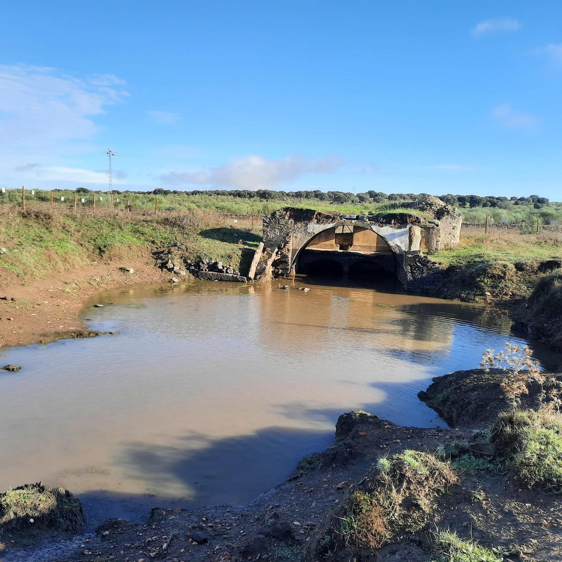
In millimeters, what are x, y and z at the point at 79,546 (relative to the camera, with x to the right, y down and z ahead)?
(-1818, 2392, 4301)

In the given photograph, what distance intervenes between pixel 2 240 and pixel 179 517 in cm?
1596

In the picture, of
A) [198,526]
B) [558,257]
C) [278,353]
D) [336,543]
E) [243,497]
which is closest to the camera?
[336,543]

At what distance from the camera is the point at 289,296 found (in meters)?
20.2

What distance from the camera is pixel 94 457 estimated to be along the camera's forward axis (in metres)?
6.14

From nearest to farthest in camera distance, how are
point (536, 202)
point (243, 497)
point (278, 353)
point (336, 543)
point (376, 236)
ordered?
1. point (336, 543)
2. point (243, 497)
3. point (278, 353)
4. point (376, 236)
5. point (536, 202)

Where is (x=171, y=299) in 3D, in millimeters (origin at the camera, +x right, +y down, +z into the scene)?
(-4040, 666, 17625)

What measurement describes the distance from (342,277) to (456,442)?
24425 millimetres

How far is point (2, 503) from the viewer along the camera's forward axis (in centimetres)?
446

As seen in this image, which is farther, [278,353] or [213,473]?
[278,353]

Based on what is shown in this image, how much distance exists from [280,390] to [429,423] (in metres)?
2.62

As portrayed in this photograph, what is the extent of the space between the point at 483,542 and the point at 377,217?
70.1 ft

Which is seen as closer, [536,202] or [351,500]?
[351,500]

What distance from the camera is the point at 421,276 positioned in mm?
22469

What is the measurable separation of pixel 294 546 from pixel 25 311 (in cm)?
1165

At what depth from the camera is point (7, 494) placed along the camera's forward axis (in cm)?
458

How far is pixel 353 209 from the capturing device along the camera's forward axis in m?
26.3

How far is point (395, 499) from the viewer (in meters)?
3.58

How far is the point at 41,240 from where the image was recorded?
1911 cm

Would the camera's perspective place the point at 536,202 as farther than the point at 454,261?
Yes

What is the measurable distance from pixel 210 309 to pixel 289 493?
11267 millimetres

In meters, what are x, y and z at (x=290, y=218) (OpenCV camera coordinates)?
(0.47, -3.21, 24.47)

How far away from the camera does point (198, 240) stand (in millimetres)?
24719
